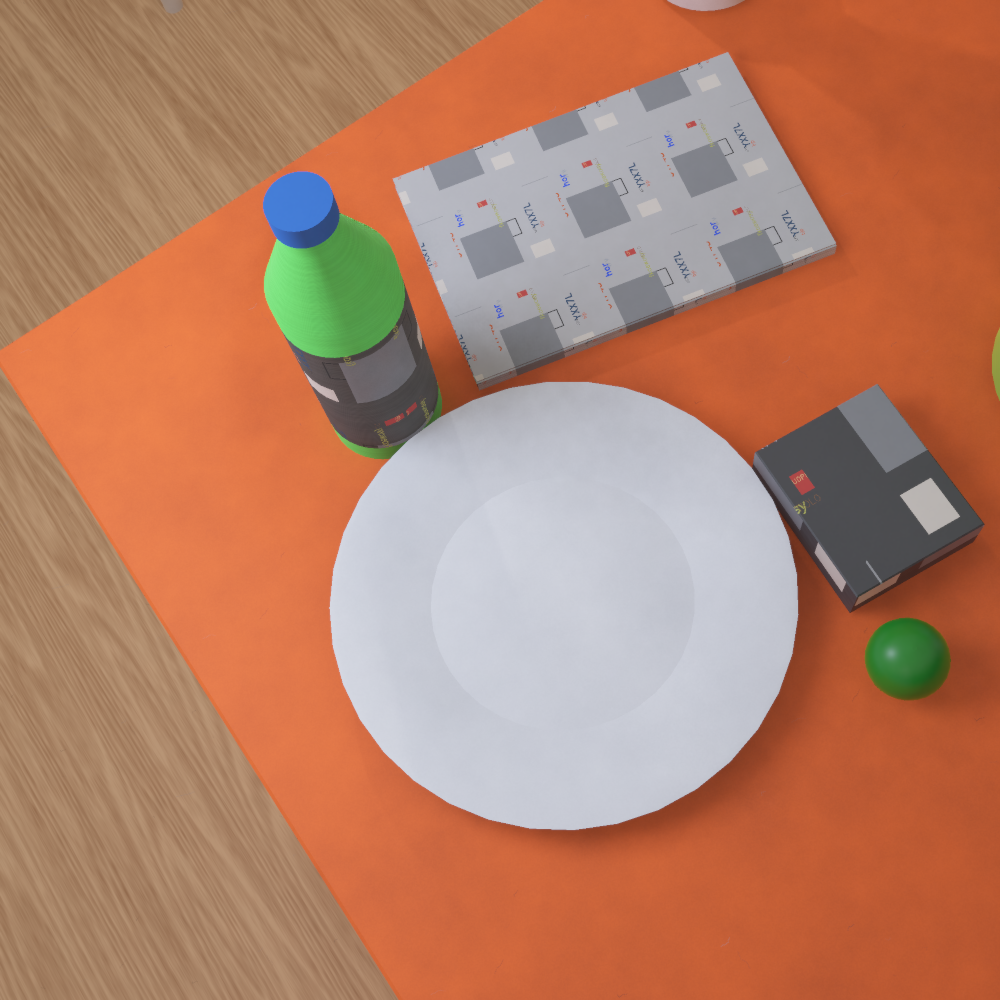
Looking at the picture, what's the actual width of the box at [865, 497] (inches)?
~3in
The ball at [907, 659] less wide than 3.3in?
yes
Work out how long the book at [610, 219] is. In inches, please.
~8in
